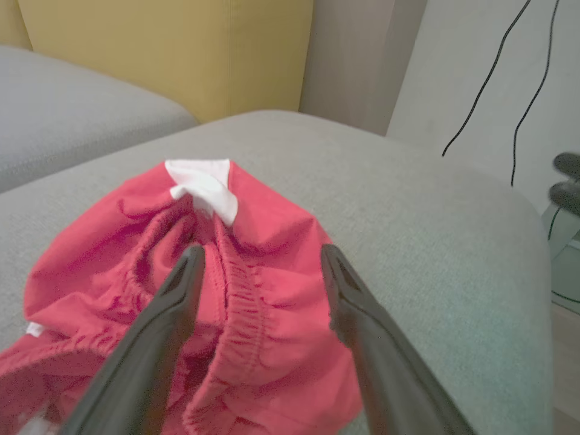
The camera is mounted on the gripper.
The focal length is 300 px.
- Camera-wise, the spot at pixel column 345, row 372 or the spot at pixel column 579, row 113, which is closer?
- The spot at pixel column 345, row 372
- Report the depth value at the spot at pixel column 558, row 108. Roughly is fine. Say it as you would aloud.
- Eighty-one centimetres
- How far is the spot at pixel column 284, row 373 from where the picture was taken? Roughly is fine. Say it as you would aloud.
- Twelve centimetres
